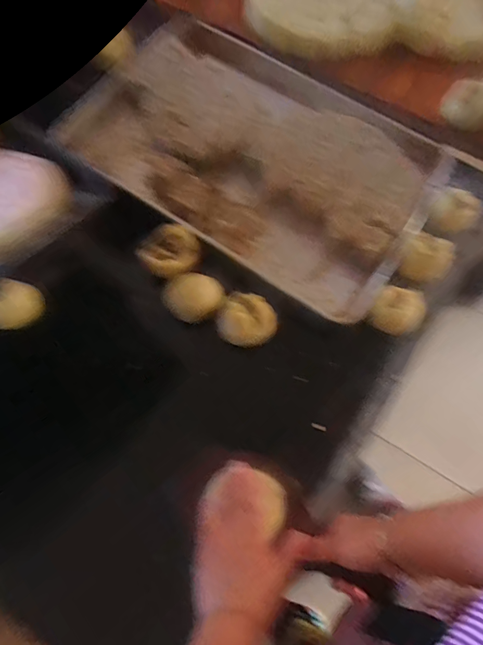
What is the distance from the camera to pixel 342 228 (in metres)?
0.63

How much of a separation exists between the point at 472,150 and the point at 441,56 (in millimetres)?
221

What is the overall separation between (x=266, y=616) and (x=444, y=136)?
2.709ft

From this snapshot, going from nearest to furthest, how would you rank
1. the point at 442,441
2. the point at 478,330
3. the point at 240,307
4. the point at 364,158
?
1. the point at 240,307
2. the point at 364,158
3. the point at 478,330
4. the point at 442,441

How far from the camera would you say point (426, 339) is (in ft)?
5.09

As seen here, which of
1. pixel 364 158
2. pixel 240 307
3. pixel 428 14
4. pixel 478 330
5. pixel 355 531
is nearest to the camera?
pixel 355 531

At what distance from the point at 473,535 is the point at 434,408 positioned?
4.664 ft

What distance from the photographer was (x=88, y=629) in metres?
0.64

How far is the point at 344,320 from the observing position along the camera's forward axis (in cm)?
57.4

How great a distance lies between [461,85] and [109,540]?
103.7 cm

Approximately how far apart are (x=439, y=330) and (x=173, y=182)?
4.187 ft

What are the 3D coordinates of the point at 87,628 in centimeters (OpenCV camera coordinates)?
(-25.5, 50.7, 64.1)

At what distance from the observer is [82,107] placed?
0.72m

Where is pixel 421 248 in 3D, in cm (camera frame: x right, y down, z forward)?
(28.5, -11.7, 61.1)

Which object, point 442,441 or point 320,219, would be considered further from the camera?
point 442,441

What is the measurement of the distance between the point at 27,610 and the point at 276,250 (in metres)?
0.70

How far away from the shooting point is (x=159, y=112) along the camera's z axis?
0.70 meters

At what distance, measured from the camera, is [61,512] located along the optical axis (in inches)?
27.91

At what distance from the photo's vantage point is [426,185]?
2.212 ft

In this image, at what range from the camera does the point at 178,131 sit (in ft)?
2.24

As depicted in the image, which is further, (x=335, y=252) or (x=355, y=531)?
(x=335, y=252)

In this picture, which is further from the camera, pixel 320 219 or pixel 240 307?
pixel 320 219

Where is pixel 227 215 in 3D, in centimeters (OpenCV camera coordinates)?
(-2.4, -18.4, 66.4)
